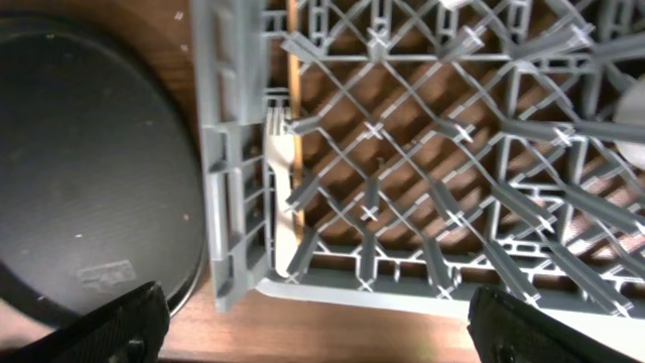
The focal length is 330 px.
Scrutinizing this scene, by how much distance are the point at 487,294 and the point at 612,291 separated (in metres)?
0.197

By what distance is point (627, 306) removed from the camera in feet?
0.657

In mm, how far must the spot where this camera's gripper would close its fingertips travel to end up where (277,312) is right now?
290

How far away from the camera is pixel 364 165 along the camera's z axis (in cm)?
30.1

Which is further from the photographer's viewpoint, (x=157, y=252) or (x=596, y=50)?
(x=157, y=252)

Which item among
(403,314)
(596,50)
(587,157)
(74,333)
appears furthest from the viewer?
(403,314)

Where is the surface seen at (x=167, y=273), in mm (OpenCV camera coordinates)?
(-172, 105, 370)

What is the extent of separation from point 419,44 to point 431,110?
2.13 inches

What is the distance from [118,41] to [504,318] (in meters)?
0.381

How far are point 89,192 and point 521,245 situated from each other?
443 mm

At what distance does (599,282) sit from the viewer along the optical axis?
8.79 inches

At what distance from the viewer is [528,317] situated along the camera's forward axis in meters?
0.071

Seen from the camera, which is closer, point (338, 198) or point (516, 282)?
point (516, 282)

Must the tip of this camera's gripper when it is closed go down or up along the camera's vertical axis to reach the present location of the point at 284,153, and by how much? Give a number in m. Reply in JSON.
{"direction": "up", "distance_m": 0.059}

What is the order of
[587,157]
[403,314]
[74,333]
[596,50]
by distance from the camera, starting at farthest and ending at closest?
[403,314], [587,157], [596,50], [74,333]

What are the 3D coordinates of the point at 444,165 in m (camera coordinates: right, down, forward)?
(0.110, -0.013, 0.288)

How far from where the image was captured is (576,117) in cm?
24.7

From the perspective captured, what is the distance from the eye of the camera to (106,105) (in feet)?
1.093

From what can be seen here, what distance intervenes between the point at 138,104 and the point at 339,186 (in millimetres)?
217

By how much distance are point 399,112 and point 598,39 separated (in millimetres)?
148

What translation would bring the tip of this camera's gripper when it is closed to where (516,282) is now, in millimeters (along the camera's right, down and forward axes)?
(138, 36, 132)

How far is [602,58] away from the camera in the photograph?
227 millimetres

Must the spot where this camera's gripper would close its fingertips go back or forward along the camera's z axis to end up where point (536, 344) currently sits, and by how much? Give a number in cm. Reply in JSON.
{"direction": "back", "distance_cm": 2.7}

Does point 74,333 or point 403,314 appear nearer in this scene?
point 74,333

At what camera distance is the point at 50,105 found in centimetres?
34.5

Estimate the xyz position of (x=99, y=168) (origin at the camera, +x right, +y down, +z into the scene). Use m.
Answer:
(-0.240, -0.013, 0.354)

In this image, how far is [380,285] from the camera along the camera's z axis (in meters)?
0.304
